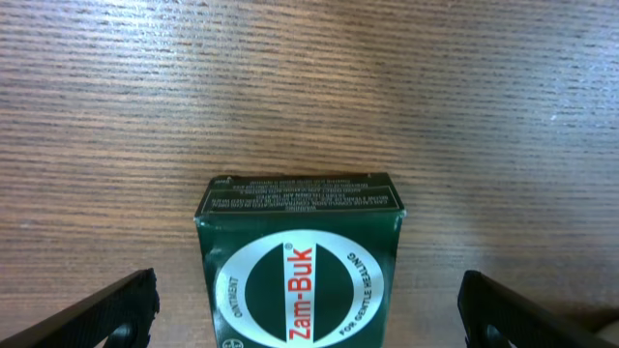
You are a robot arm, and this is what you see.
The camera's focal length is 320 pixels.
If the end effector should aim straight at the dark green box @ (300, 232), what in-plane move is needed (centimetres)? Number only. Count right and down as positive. -0.2, -1.6
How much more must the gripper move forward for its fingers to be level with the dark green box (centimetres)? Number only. 0.6
